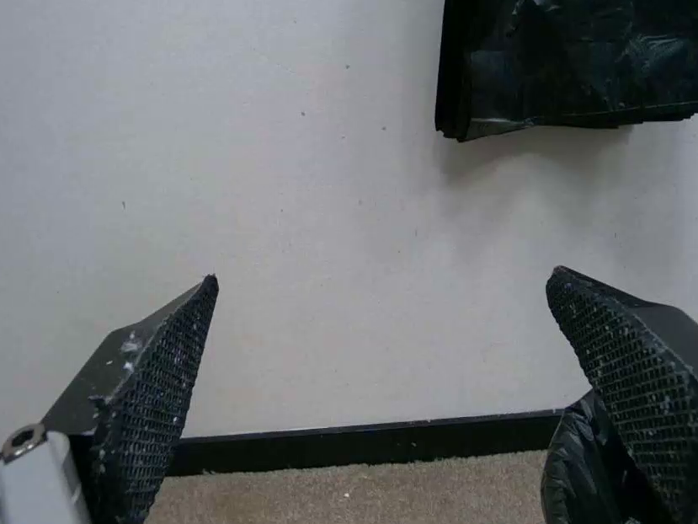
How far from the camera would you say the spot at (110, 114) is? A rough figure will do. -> 47 centimeters
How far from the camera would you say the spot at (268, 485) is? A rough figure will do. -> 66 centimeters
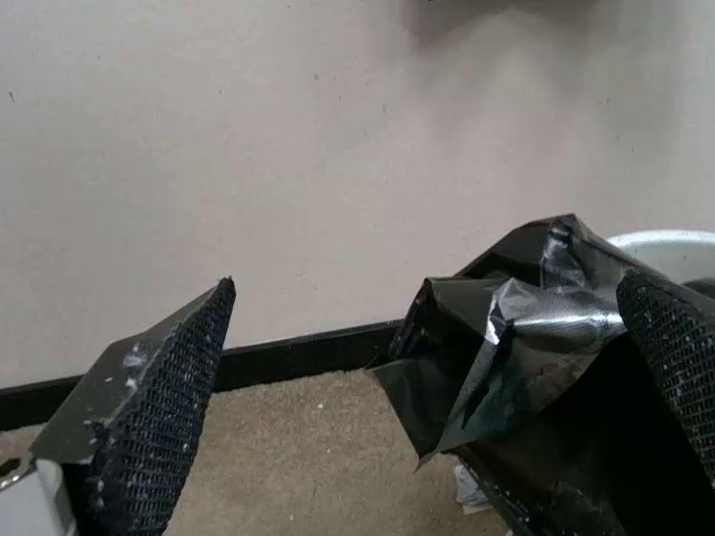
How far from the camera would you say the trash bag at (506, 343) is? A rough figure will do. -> 23 centimeters
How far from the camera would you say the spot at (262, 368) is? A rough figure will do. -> 71 centimeters
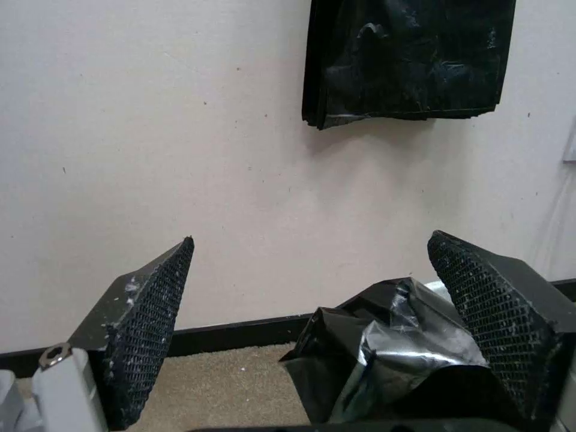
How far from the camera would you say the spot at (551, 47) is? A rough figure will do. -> 54 centimeters
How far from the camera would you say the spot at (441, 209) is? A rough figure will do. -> 64 centimeters
